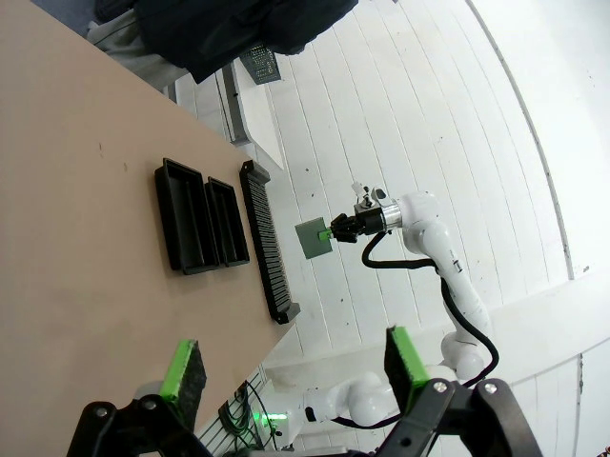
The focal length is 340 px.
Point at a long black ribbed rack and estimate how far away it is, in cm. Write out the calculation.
Pixel: (253, 175)
Edges: (250, 161), (287, 322)
Apparent span = √((287 - 250)² + (322 - 161)²) = 165 px
Real span ≈ 46.8 cm
Depth = focal length · real span / apparent span = 340 · 46.8 / 165 = 96.4 cm
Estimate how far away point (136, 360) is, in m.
0.37
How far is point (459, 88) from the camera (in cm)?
201.2
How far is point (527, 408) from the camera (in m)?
1.75
